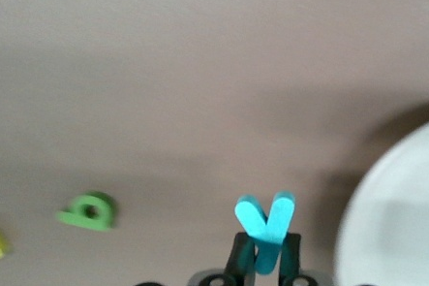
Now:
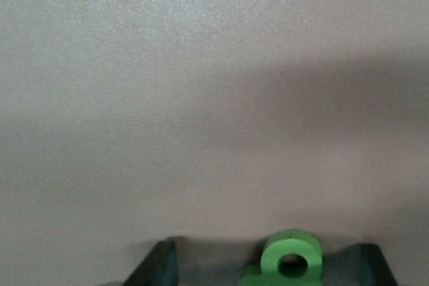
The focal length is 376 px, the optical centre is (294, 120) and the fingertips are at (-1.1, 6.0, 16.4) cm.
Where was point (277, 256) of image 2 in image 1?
[82, 204]
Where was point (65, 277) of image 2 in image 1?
out of view
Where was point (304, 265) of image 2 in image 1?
[98, 213]
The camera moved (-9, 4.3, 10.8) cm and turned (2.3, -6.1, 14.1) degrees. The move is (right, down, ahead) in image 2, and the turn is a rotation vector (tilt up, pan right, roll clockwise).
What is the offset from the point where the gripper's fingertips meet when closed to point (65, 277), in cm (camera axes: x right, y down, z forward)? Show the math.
In image 1: out of view, so can't triangulate
Depth ≈ 15.7 cm
Right of the camera = (x - centre x) × depth / focal length = (65 - 294) × 15.7 / 376 = -9.6 cm
Down from the camera = (y - centre y) × depth / focal length = (277 - 120) × 15.7 / 376 = 6.6 cm
From the fingertips = (right, down, depth) - fingertips = (-9.6, 6.6, 15.7) - (-1.1, 6.0, 16.4) = (-8.5, 0.6, -0.7) cm
Between the fingers? no
